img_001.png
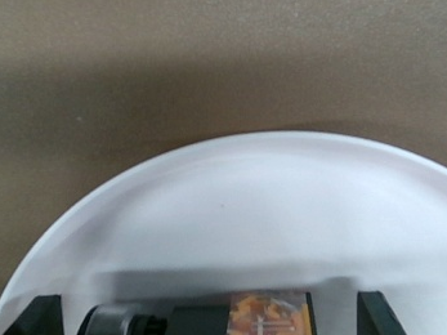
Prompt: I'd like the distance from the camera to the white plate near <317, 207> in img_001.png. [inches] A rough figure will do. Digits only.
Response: 6

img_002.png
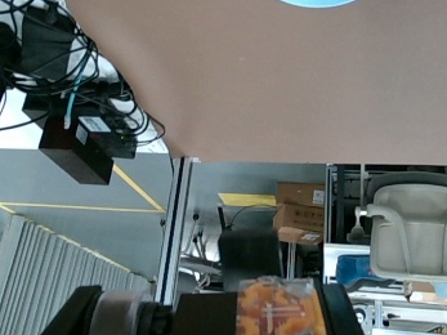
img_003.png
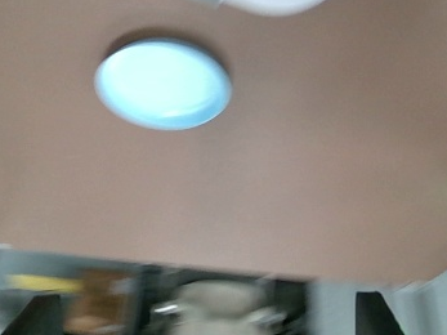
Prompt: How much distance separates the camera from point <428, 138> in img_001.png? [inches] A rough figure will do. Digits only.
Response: 6

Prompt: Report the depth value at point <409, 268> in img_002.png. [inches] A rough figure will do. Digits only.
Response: 89

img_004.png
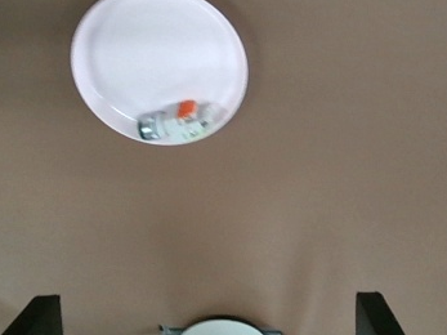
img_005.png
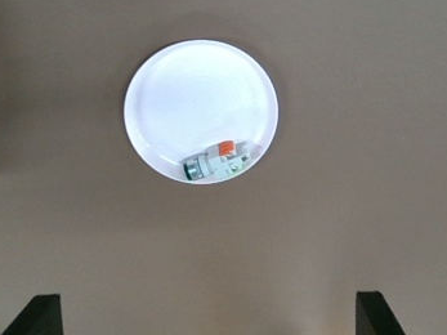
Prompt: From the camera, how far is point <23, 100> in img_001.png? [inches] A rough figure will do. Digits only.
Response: 6

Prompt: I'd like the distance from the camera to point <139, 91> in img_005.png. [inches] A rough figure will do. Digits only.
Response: 23

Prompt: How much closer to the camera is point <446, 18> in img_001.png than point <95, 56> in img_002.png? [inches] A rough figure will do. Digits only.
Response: 33

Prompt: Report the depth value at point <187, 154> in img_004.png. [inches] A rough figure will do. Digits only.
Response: 24

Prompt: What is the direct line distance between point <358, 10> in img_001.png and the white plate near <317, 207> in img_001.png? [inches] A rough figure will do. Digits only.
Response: 2

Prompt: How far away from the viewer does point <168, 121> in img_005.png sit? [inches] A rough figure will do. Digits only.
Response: 24

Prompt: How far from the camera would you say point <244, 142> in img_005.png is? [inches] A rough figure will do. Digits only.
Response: 25

